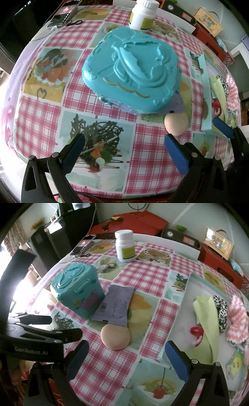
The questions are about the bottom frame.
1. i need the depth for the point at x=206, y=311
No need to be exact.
14 centimeters
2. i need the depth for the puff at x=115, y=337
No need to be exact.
15 centimeters
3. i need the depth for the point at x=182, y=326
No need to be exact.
16 centimeters
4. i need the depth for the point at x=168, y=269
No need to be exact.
25 centimeters
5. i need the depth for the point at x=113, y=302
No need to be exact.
18 centimeters
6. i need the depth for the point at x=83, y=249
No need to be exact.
34 centimeters
